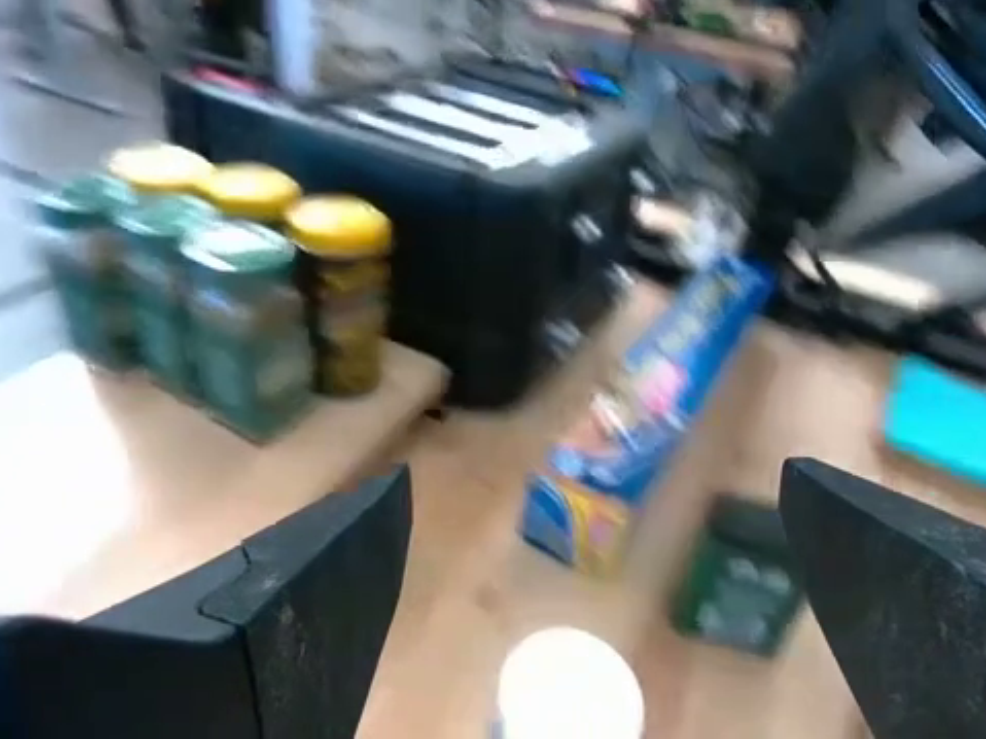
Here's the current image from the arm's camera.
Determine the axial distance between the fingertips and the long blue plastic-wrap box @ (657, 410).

The fingertips would come level with the long blue plastic-wrap box @ (657, 410) after a forward move of 285mm.

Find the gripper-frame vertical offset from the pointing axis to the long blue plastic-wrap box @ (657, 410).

For the arm to point straight at the long blue plastic-wrap box @ (657, 410), its up/down shift in gripper coordinates is 107mm down.

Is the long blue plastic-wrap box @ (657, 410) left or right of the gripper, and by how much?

Centering the tool tip on the long blue plastic-wrap box @ (657, 410) calls for a sideways translation of 69mm right.

